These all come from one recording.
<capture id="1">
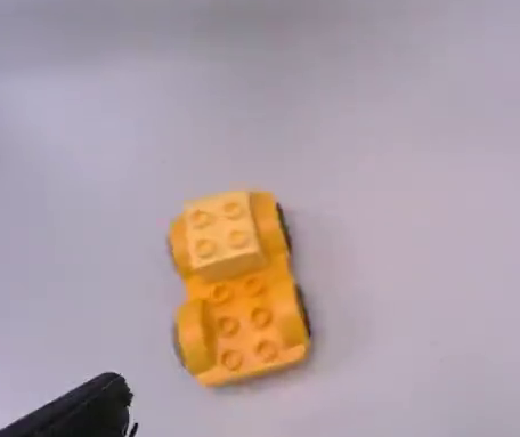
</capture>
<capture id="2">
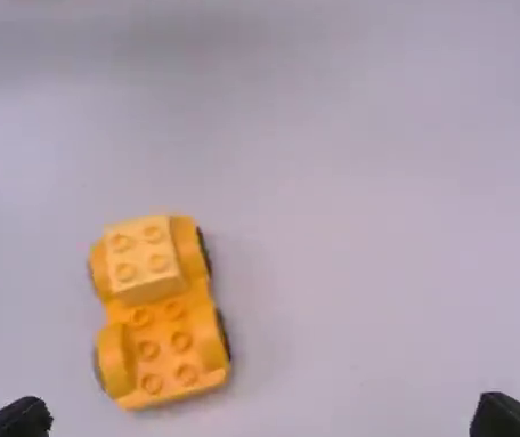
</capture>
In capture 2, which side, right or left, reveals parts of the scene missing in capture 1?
right
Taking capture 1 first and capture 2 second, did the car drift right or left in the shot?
left
